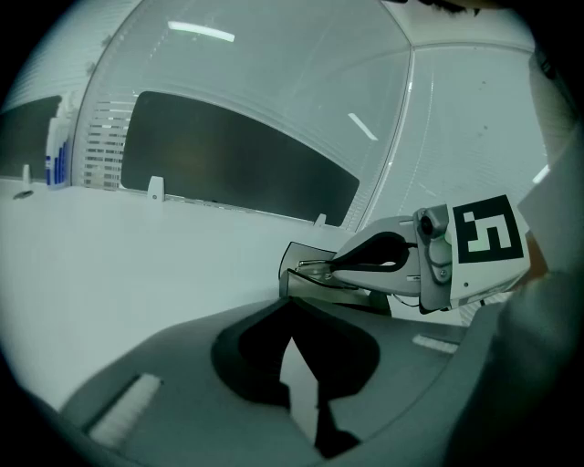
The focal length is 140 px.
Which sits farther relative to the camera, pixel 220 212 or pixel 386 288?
pixel 220 212

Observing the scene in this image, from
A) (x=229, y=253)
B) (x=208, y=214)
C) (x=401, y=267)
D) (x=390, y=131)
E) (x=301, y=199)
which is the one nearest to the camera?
(x=401, y=267)

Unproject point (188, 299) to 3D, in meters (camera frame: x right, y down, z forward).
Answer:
(-0.106, 0.068, 0.111)

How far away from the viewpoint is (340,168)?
0.47 metres

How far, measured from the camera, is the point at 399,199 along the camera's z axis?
0.58 m

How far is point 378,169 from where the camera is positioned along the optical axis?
616mm

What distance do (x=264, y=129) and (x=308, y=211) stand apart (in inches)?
11.55

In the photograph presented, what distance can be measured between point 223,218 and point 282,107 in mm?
348

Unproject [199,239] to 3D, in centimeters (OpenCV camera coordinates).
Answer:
(-15.3, 1.2, 20.0)

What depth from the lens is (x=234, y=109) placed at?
261mm

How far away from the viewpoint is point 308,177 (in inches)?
16.51

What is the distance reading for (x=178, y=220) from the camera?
0.698 feet

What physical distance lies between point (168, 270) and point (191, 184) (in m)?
0.23

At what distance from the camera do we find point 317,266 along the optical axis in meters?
0.17

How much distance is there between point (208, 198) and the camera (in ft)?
1.01

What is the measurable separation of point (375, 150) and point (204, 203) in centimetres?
75.0

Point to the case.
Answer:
(298, 276)

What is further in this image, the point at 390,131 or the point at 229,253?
the point at 390,131
